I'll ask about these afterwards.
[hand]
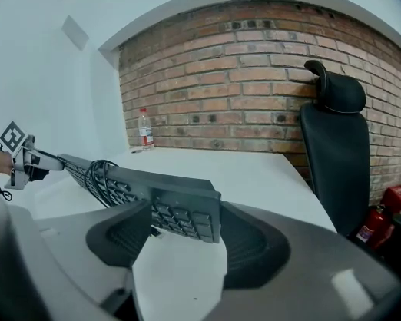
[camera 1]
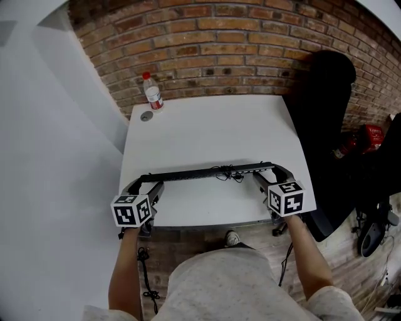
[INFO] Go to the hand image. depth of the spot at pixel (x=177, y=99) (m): 0.494
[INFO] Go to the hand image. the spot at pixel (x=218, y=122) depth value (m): 0.484
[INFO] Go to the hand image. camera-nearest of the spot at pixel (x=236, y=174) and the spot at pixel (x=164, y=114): spot at pixel (x=236, y=174)
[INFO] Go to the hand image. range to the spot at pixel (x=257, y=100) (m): 0.405
